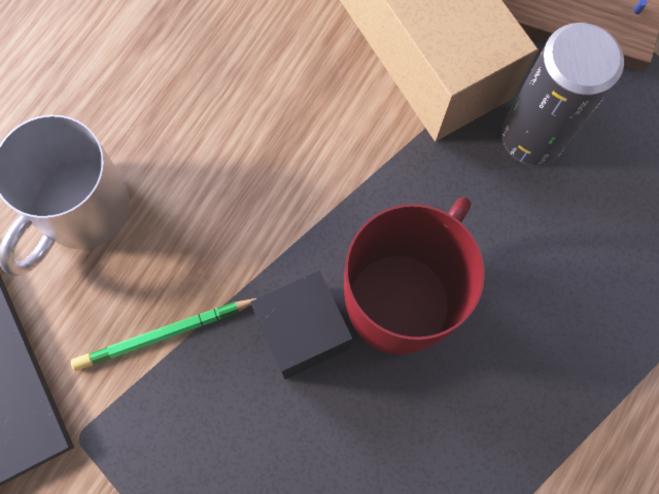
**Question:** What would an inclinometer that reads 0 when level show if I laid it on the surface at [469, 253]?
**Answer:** 89 deg

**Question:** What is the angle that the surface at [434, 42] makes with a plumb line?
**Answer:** 90 deg

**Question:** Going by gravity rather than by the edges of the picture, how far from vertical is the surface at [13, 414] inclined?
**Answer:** 90 deg

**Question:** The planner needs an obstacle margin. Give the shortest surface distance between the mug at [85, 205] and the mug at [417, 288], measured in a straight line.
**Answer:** 7.0 inches

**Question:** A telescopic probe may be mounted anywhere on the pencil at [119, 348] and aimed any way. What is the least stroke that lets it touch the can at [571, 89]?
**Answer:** 9.1 inches

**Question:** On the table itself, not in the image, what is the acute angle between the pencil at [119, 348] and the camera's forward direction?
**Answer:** 67 deg

